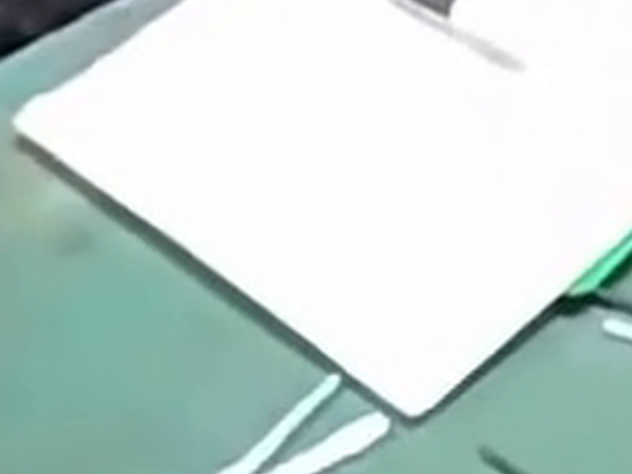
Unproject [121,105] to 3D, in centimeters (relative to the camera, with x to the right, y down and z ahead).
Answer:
(-6.9, -4.7, 77.3)

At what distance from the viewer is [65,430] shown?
0.681 m

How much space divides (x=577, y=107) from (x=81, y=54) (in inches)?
7.39

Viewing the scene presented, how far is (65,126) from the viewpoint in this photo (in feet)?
2.519

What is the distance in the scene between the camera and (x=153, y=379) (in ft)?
2.241

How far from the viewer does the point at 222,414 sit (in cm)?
67.1

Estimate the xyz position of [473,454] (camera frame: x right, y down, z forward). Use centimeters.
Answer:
(4.8, 6.7, 65.1)

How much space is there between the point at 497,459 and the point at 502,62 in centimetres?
17.2

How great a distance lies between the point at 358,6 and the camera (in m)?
0.782

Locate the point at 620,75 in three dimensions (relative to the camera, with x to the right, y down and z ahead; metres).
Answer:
(0.108, -0.058, 0.746)

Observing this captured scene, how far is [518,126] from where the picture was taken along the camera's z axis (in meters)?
0.738

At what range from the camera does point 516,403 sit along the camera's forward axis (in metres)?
0.662

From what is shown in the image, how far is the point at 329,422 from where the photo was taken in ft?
2.173

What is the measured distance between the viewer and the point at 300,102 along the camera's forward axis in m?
0.759
